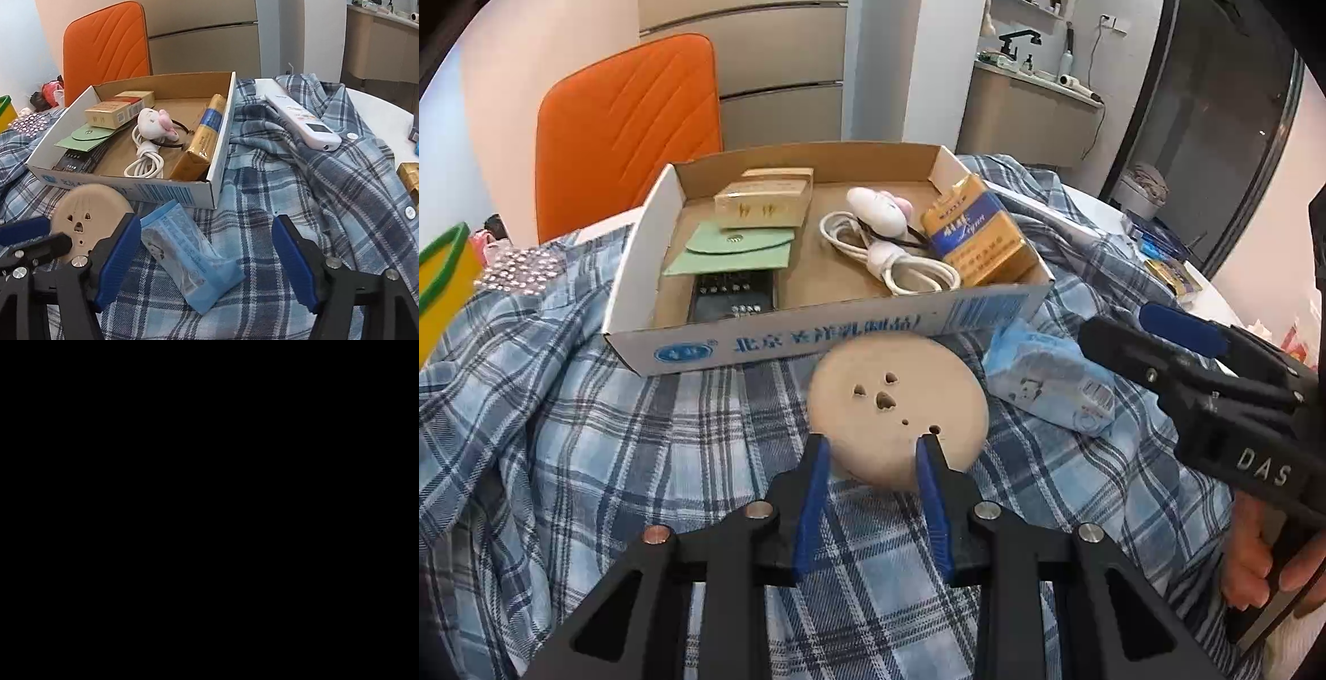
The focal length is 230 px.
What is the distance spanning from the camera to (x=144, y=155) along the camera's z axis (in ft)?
0.737

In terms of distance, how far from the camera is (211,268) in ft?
0.423

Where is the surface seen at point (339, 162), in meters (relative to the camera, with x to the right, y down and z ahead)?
(0.108, -0.005, 0.163)

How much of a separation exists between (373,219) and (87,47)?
71.6 centimetres

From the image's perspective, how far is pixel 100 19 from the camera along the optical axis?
17.71 inches

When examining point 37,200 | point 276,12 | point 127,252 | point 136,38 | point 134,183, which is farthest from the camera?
point 276,12

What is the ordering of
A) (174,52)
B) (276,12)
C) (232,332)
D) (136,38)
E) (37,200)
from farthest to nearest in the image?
1. (276,12)
2. (174,52)
3. (136,38)
4. (37,200)
5. (232,332)

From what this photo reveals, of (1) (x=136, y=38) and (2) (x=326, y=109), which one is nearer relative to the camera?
(2) (x=326, y=109)

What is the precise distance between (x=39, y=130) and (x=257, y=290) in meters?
0.436

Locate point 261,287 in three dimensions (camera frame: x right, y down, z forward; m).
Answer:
(0.036, 0.081, 0.136)

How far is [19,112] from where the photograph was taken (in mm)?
2111

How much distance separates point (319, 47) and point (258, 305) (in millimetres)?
1185

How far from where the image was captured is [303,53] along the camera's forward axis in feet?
3.160

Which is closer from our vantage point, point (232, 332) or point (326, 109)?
point (232, 332)

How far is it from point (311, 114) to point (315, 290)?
0.716 ft

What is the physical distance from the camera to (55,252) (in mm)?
135

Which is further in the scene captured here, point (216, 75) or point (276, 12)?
point (276, 12)

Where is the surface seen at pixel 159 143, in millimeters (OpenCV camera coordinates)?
(-53, -28, 232)

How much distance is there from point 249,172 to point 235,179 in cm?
1.6

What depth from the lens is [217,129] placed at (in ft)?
0.630

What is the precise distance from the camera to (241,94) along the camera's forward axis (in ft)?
1.062

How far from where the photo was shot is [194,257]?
130mm

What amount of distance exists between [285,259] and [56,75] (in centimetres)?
371.5
